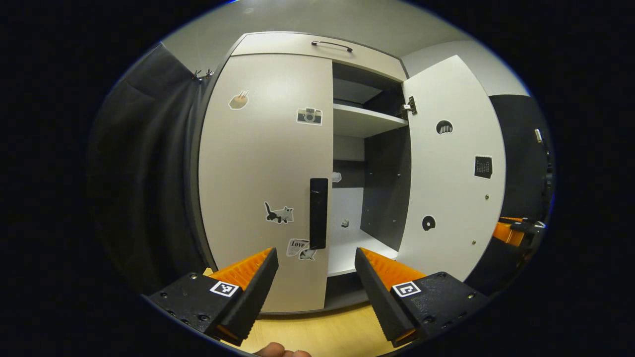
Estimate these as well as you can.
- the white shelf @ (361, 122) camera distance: 39.5 cm
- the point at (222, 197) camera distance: 23.6 cm
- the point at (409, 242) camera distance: 34.6 cm
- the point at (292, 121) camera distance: 25.6 cm
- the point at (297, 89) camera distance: 25.3 cm
